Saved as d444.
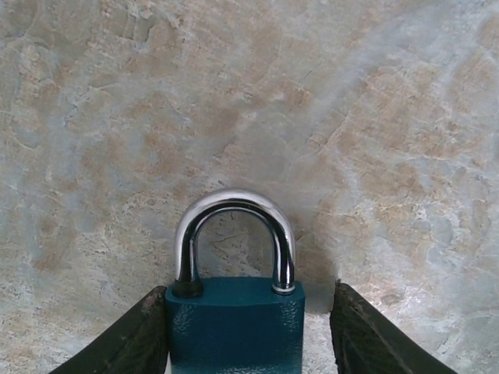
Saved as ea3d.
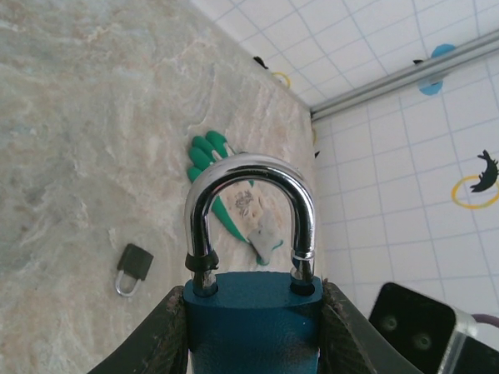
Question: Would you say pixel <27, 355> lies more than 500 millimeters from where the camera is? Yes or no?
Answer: No.

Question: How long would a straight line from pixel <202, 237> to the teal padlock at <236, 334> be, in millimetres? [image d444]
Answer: 27 millimeters or so.

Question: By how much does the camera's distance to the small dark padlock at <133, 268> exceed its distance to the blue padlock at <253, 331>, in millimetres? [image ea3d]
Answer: 247 millimeters more distance.

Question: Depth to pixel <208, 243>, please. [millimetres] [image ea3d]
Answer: About 83 millimeters.

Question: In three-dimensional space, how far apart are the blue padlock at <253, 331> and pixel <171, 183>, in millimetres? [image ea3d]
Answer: My estimate is 345 millimeters.

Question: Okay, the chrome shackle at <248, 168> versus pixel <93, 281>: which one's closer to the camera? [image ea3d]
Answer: Should be the chrome shackle at <248, 168>.

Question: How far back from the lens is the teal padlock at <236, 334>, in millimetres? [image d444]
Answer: About 80 millimeters from the camera.

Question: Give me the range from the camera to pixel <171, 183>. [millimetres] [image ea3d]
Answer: The camera is 410 millimeters from pixel <171, 183>.

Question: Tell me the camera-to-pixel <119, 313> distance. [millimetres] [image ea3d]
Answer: 316 millimeters.

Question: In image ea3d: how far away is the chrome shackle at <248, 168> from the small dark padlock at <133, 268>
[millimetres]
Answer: Roughly 289 millimeters in a straight line.

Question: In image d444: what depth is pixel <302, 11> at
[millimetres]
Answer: Its depth is about 80 millimeters.

